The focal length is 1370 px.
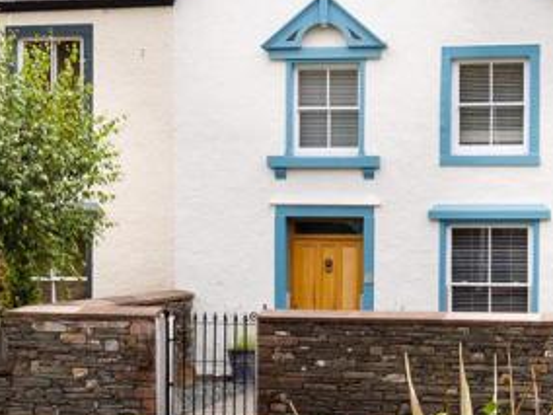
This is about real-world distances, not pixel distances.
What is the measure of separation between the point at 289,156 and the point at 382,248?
1939 mm

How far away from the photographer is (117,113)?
2196 cm

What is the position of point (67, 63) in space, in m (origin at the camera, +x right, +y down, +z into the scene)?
(-3.12, -2.16, 20.75)

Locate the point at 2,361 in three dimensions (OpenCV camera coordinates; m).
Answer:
(-3.33, 1.88, 16.94)

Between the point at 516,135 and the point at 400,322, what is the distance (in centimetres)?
508

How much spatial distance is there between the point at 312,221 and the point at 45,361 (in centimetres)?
528

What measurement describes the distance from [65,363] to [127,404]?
91cm

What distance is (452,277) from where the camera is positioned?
19839mm

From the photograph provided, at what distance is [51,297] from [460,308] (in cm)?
673

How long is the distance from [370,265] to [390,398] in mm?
4519

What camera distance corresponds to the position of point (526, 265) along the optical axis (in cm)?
1950

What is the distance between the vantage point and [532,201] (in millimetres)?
19238

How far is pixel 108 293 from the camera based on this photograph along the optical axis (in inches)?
864

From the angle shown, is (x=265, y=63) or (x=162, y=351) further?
(x=265, y=63)

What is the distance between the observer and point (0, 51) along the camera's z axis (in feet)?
61.8

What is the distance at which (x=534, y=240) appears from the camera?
1926 centimetres

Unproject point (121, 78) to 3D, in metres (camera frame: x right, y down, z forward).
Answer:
(-2.43, -2.03, 21.81)

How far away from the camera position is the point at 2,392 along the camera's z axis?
1690cm

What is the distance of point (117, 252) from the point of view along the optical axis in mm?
21875
